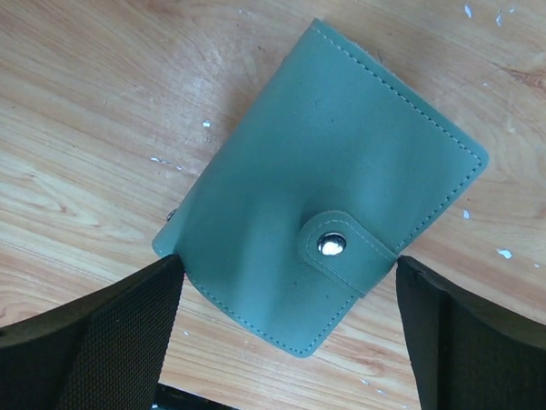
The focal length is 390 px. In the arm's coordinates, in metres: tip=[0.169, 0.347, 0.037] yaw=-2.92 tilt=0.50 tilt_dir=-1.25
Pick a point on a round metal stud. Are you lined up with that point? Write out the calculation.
Round metal stud: pixel (332, 245)
Spot straight below the gripper: (289, 267)
Error right in the picture ≈ 0.016 m
Error up in the picture ≈ 0.017 m
Picture right, in the arm's axes = (cos(yaw), sin(yaw)) = (cos(-2.92), sin(-2.92)) = (-0.976, -0.220)
Picture up, in the arm's axes = (-sin(yaw), cos(yaw)) = (0.220, -0.976)
Move = error right × picture right + error up × picture up = 0.016 × (-0.976, -0.220) + 0.017 × (0.220, -0.976) = (-0.012, -0.020) m
Goal = tip + move = (0.169, 0.347) + (-0.012, -0.020) = (0.157, 0.327) m
Length of the move = √((-0.012)² + (-0.020)²) = 0.023 m
Lined up (within 0.02 m)? 0.023 ≥ 0.02, so no
